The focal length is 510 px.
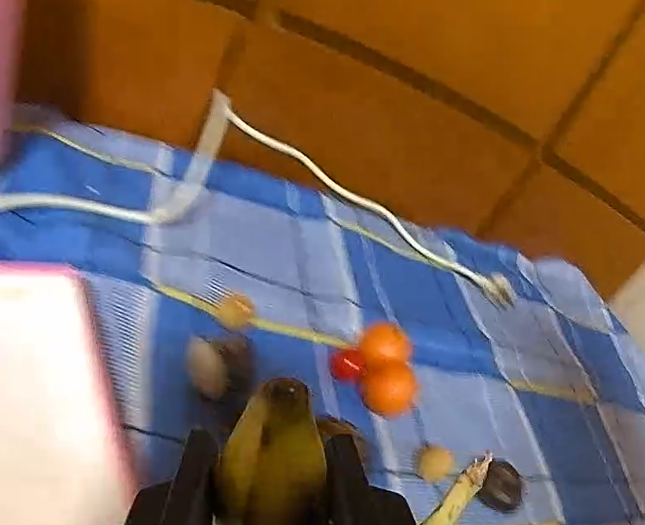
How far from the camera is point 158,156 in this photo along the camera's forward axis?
45.3 cm

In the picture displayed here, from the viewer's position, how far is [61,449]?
0.698 feet

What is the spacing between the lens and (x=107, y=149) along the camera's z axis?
16.74 inches

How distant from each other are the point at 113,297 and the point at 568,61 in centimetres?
54.3

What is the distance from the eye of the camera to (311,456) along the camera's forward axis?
10.0cm

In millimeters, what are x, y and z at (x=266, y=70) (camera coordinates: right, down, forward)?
(-52, -191, 478)

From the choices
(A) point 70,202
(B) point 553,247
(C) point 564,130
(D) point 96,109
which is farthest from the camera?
(B) point 553,247

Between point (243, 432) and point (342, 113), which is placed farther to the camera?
point (342, 113)

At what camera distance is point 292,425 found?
102 mm

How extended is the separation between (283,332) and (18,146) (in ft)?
0.88

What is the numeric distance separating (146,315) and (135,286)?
0.02m

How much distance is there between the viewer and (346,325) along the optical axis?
0.41m

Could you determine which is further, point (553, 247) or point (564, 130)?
point (553, 247)

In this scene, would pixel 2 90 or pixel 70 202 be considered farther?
pixel 70 202

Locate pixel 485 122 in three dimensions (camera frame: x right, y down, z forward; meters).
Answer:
(0.192, -0.164, 0.560)

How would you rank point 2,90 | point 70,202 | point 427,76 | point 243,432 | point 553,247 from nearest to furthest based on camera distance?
1. point 243,432
2. point 2,90
3. point 70,202
4. point 427,76
5. point 553,247

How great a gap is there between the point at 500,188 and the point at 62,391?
0.56 m

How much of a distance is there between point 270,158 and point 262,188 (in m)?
0.06

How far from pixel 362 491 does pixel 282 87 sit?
1.514 ft

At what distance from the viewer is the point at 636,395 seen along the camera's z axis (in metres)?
0.61

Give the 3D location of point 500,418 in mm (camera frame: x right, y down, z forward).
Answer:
(161, 134, 417)

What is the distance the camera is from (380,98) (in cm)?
52.1

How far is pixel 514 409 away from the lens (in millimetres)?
439
